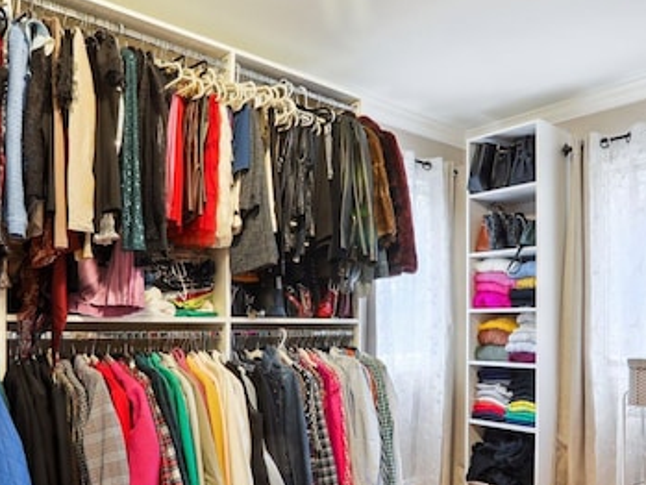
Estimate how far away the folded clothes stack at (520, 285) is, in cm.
339.5
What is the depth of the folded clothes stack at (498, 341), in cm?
355.4
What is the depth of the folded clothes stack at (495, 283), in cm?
354.0
